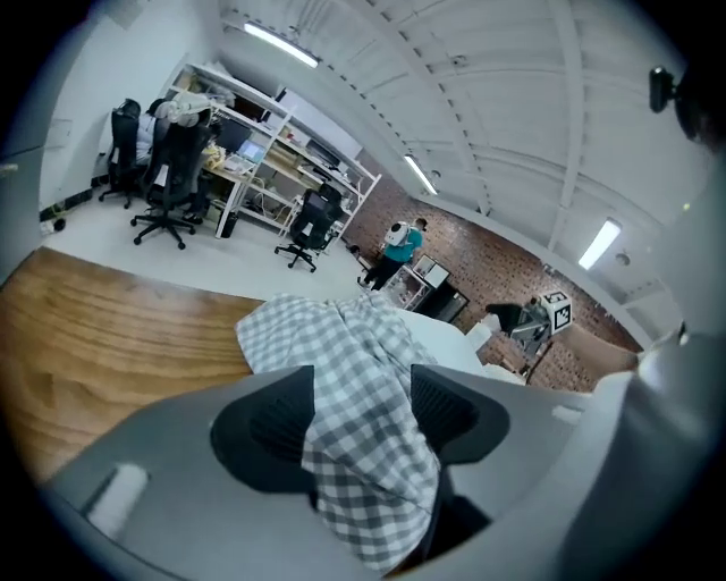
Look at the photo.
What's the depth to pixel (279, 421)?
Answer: 6.6 centimeters
